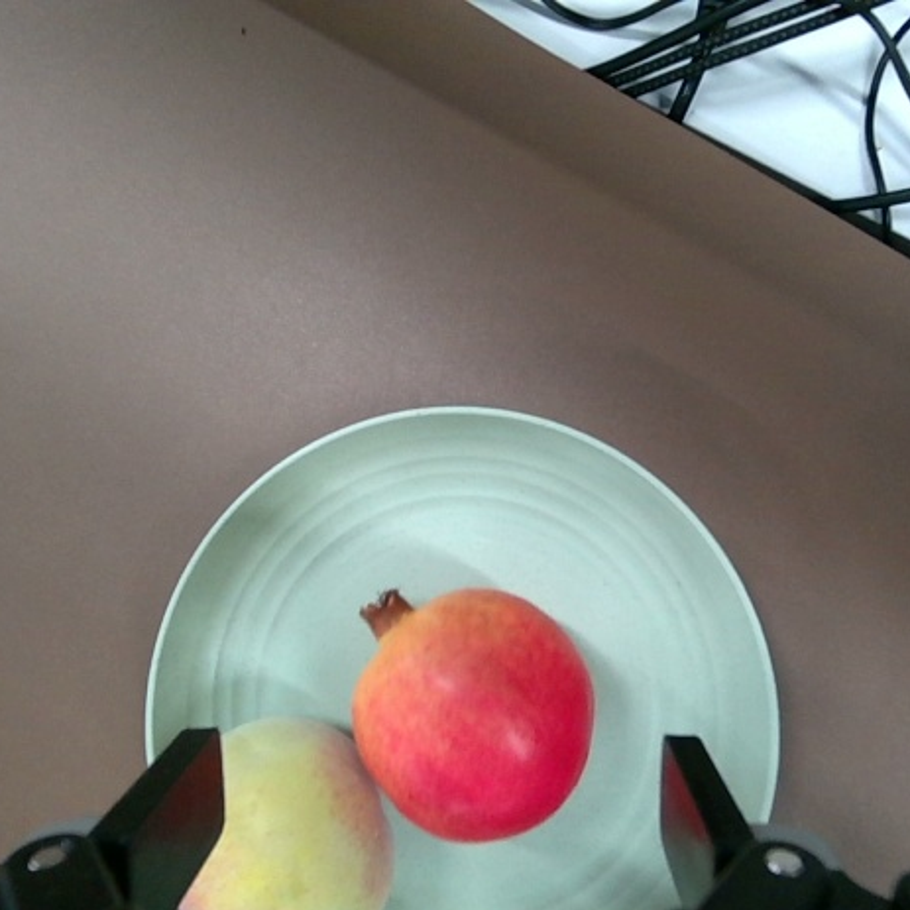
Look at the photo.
Input: You're looking through the wrist camera. How would you move to aim straight at the plate @ (425, 502)? Report lengths in cm.
Output: Left 1.6 cm; up 3.4 cm
Input: After going 20 cm forward, am I still short of the plate @ (425, 502)?
Output: No
